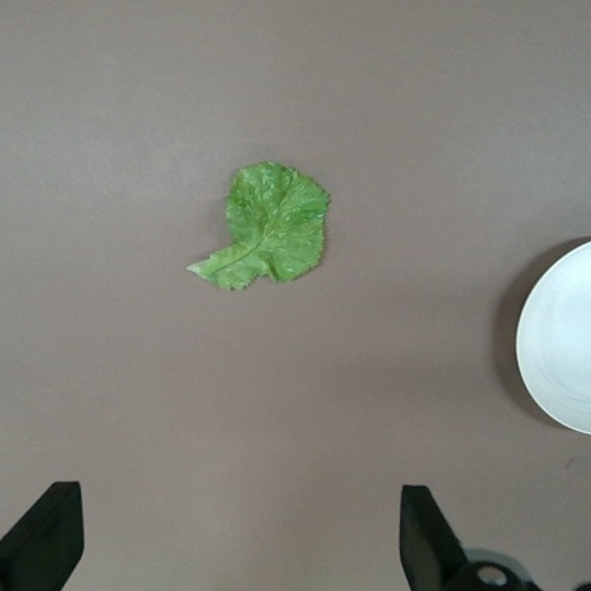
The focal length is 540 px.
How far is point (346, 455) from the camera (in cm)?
64.2
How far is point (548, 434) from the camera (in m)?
0.628
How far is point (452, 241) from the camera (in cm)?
59.6
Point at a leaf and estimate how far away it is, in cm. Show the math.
Location: (278, 206)
Endpoints: (241, 287), (300, 173)
Size in pixels = √((300 - 241)² + (287 - 173)²) = 128 px
Actual size ≈ 14.1 cm
Depth = focal length · actual size / size in pixels = 540 · 14.1 / 128 = 59.5 cm
